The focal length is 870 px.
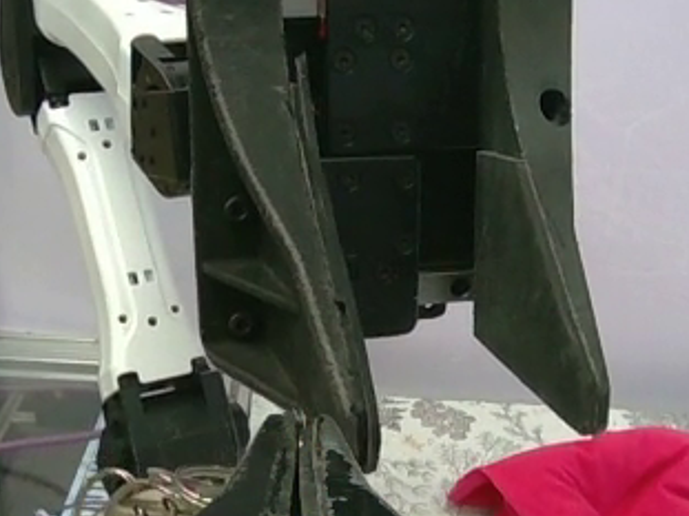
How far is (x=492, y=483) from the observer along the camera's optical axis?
637 mm

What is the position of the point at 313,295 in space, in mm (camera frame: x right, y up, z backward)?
(-6, -8, -176)

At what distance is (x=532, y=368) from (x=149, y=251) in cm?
38.9

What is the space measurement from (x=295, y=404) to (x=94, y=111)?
408 mm

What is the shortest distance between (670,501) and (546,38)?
50.4 centimetres

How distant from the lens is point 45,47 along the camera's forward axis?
0.55 meters

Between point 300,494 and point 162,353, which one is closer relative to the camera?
point 300,494

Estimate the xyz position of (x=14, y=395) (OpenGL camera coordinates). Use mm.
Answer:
(-313, -130, -799)

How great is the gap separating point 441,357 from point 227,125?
2.331 feet

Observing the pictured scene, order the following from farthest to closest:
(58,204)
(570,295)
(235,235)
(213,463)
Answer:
(58,204), (213,463), (235,235), (570,295)

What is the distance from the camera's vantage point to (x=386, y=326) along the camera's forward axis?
9.47 inches

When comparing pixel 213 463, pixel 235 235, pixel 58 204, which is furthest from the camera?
pixel 58 204

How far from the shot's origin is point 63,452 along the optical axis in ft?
2.32

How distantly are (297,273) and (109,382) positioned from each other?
0.38 meters

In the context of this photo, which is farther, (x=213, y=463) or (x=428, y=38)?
(x=213, y=463)

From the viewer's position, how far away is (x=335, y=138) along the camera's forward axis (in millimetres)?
226

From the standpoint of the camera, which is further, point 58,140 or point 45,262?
point 45,262

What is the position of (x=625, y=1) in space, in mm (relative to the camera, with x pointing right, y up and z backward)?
(236, 216, -758)

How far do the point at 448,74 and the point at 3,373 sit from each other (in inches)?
28.17

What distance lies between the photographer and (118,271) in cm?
53.2

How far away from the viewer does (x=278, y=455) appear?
0.388 ft

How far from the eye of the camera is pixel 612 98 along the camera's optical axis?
31.12 inches

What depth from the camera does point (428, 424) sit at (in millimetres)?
785
